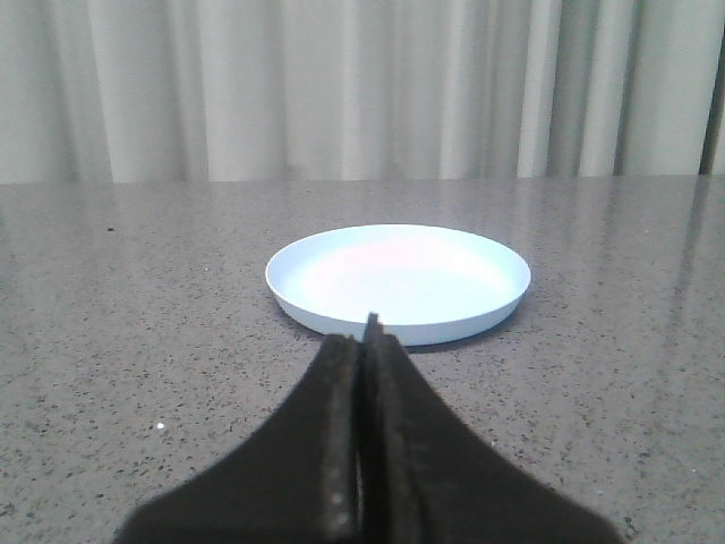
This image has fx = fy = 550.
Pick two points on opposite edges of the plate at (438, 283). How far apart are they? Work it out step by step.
Physical size: about 17.1 cm
Opposite edges: (269, 285), (528, 285)
Size in pixels = 528 - 269 = 259 px
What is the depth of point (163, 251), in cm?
48.9
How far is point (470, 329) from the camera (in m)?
0.324
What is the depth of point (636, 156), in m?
0.766
